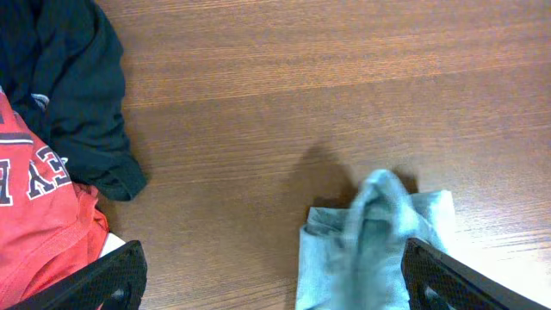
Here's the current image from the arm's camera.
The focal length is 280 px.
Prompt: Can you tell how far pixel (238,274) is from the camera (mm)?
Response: 350 mm

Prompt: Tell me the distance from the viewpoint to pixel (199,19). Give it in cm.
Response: 35.5 cm

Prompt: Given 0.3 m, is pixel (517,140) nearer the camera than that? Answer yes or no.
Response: no

